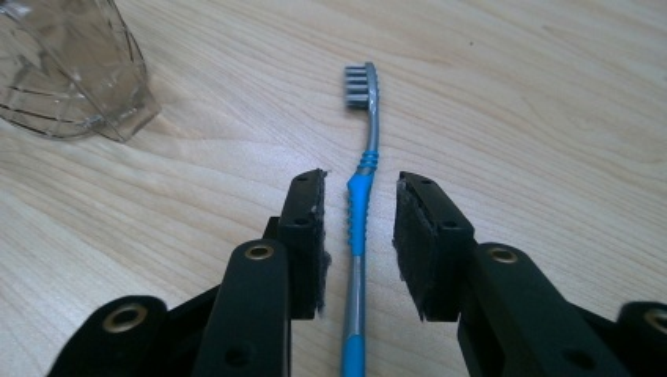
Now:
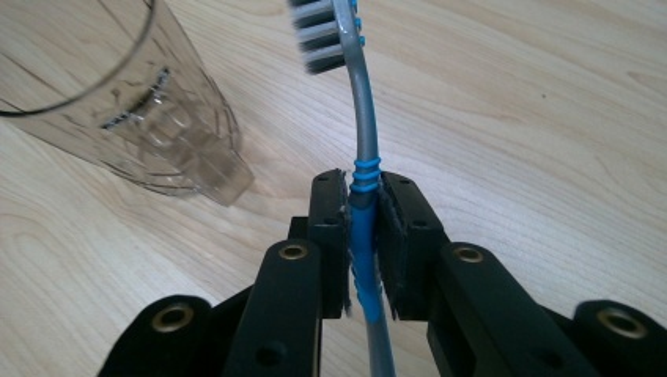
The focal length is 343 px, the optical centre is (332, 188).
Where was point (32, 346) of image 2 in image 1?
out of view
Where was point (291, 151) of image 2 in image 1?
[209, 91]
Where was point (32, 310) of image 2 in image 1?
out of view
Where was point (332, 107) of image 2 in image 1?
[257, 48]
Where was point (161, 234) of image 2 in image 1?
[36, 184]
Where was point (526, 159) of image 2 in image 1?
[458, 99]
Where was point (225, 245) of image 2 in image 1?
[123, 193]
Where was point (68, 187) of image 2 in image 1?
out of view
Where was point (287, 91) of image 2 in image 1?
[205, 32]
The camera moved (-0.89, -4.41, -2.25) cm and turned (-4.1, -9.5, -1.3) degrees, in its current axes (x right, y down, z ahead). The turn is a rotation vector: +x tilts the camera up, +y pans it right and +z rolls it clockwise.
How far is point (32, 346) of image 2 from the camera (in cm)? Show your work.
Same point in image 1: out of view, so can't triangulate
Depth by eye ≈ 18.7 cm
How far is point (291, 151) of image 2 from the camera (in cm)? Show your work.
Same point in image 1: (209, 91)
Lens distortion: small
Without the rotation = (209, 91) rotated by (4.1, 9.5, 1.3) degrees = (271, 67)
Parallax in y = 67 - 151 = -84 px
Pixels from centre = 67 - 188 = -121 px
Depth = (focal length * move down - pixels from centre * move ahead) / parallax = (343 * (-4.41) - (-121) * (-2.25)) / (-84) = (-1512.63 - 272.25) / (-84) = -1784.88 / (-84) = 21.2 cm
